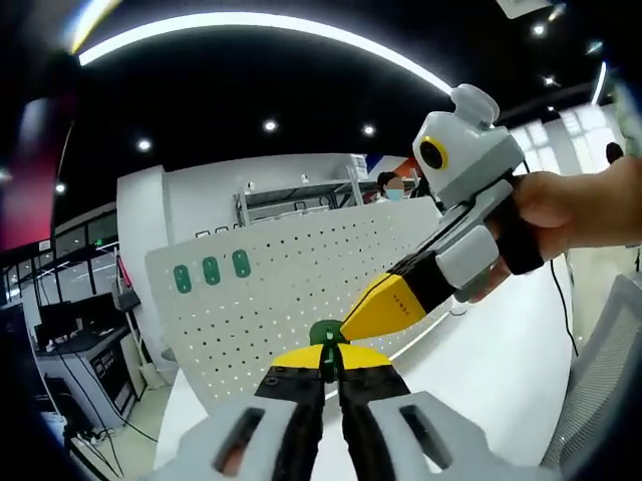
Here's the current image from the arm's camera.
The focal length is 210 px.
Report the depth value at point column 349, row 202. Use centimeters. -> Depth: 335 cm.
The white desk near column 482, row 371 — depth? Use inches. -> Roughly 11 in.
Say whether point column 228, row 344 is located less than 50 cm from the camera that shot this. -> Yes.
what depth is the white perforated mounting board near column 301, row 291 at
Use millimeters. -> It's about 365 mm away.
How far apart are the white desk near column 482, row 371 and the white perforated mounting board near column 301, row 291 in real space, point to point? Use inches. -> Somewhere around 15 in.
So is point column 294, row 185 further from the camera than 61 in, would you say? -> Yes.
